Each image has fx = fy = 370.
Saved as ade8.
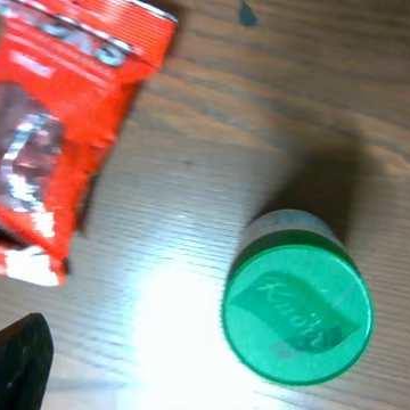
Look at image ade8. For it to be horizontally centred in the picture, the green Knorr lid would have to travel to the left.
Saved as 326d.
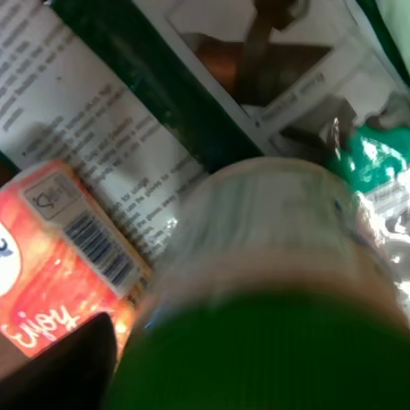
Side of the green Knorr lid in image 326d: right.
